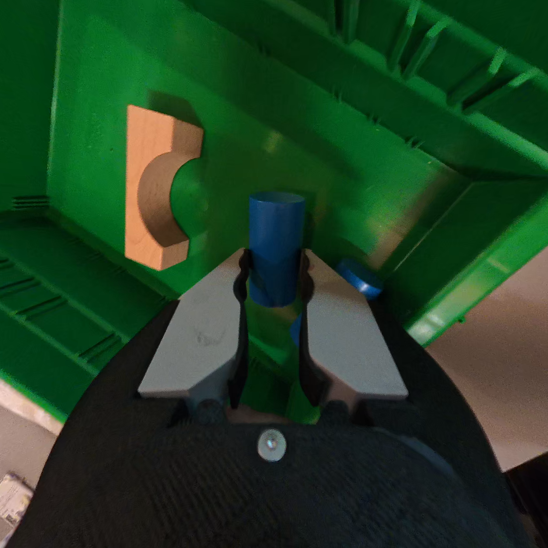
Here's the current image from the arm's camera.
> pixel (77, 169) vs pixel (263, 114), which is further away
pixel (77, 169)
> how far away is pixel (449, 263) from the camera in this shot
Give it in centimeters. Round it.
11
> Is pixel (152, 126) at less than 9 centimeters from the camera? Answer yes or no.
no
